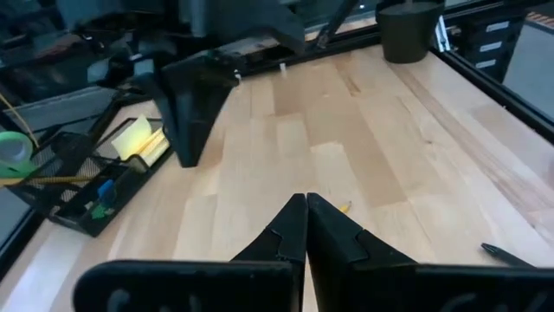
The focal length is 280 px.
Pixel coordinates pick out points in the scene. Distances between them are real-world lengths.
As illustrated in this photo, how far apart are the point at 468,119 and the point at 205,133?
368 millimetres

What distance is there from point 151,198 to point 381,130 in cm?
35.9

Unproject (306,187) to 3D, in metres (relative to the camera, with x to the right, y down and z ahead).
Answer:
(0.036, 0.037, 0.366)

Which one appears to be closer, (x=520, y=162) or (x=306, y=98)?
(x=520, y=162)

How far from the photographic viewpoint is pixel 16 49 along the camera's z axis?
1.956 meters

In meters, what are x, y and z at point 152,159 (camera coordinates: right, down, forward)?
(-0.209, 0.000, 0.460)

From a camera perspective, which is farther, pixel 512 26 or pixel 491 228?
pixel 512 26

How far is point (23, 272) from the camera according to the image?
0.362m

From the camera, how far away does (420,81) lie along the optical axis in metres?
0.487

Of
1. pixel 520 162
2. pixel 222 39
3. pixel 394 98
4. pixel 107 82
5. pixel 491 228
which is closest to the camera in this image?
pixel 222 39

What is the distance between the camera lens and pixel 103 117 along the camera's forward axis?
2.079 feet

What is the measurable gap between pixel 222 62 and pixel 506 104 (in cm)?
42.2

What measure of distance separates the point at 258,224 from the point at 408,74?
39.3 centimetres

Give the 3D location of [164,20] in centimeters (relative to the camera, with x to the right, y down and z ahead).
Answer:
(-8.1, -9.7, 19.6)

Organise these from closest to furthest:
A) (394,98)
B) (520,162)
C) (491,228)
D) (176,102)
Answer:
(176,102) < (491,228) < (520,162) < (394,98)

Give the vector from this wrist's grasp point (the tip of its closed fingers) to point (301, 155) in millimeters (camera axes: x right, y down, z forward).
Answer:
(22, -24, 305)

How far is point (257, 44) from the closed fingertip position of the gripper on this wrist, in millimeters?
121

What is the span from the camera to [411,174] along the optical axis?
0.344m

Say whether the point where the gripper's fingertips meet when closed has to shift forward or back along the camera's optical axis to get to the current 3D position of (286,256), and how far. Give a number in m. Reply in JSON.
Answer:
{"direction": "back", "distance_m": 0.050}

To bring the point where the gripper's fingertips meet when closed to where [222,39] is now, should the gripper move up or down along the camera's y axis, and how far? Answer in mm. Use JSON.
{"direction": "up", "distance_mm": 95}

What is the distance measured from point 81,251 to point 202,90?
310 millimetres

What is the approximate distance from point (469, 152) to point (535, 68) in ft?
6.194

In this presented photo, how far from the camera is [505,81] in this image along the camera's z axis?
2.263ft

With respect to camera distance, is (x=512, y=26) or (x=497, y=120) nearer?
(x=497, y=120)

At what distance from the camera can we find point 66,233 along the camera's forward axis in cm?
40.0

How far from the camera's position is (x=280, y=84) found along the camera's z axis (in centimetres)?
59.2

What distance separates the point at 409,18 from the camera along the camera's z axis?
0.480 m
